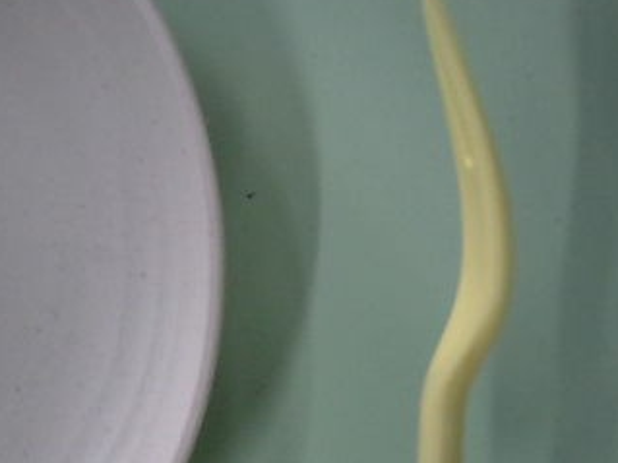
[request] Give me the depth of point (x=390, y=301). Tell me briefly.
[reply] About 0.186m.
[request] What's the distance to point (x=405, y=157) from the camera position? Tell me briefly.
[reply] About 0.185m from the camera.
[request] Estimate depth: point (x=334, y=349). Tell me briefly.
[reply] 0.188m.
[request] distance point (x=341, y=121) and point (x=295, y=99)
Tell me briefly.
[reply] Looks like 0.011m.
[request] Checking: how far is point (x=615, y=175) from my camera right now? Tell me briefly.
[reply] Depth: 0.179m.
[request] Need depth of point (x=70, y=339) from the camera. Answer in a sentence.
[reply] It's 0.191m away.
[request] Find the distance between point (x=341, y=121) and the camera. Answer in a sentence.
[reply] Point (x=341, y=121) sits about 0.187m away.
